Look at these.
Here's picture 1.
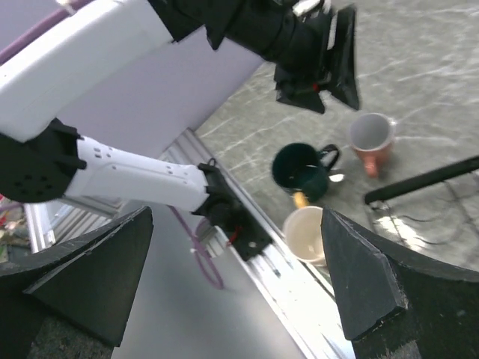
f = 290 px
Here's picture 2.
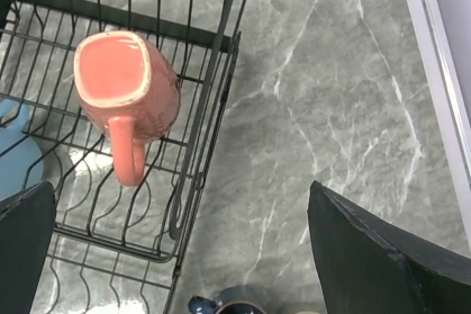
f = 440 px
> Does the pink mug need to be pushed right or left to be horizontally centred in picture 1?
left
